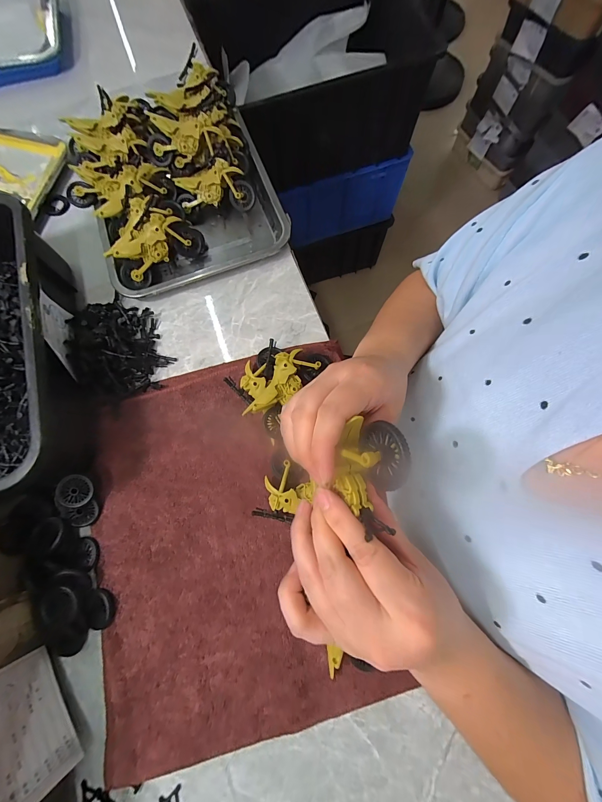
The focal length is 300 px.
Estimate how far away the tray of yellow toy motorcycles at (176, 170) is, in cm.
44.2
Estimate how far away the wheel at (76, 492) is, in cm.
33.5
